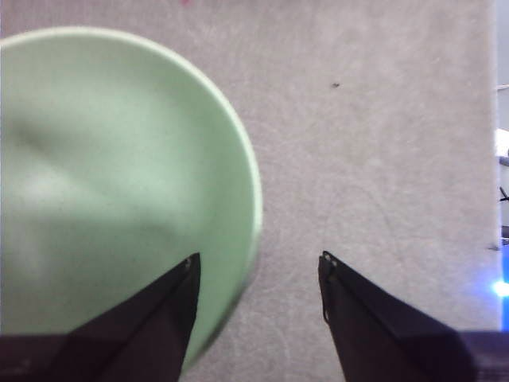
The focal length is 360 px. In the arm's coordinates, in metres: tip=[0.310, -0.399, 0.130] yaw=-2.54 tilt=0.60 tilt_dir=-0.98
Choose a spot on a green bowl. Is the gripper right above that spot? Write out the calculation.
Green bowl: pixel (130, 170)
Where the gripper would land: (259, 271)
Offset right in the image: about -0.076 m
Offset up in the image: about 0.057 m
Image right, in the arm's axes = (cos(yaw), sin(yaw)) = (cos(-2.54), sin(-2.54)) = (-0.824, -0.566)
Image up, in the arm's axes = (-sin(yaw), cos(yaw)) = (0.566, -0.824)
Move = offset right * image right + offset up * image up = -0.076 * (-0.824, -0.566) + 0.057 * (0.566, -0.824) = (0.095, -0.004) m
Target = tip + move = (0.310, -0.399) + (0.095, -0.004) = (0.405, -0.403) m
Distance to move = sqrt(0.095^2 + (-0.004)^2) = 0.095 m
Lined up (within 0.02 m)? 0.095 >= 0.02, so no
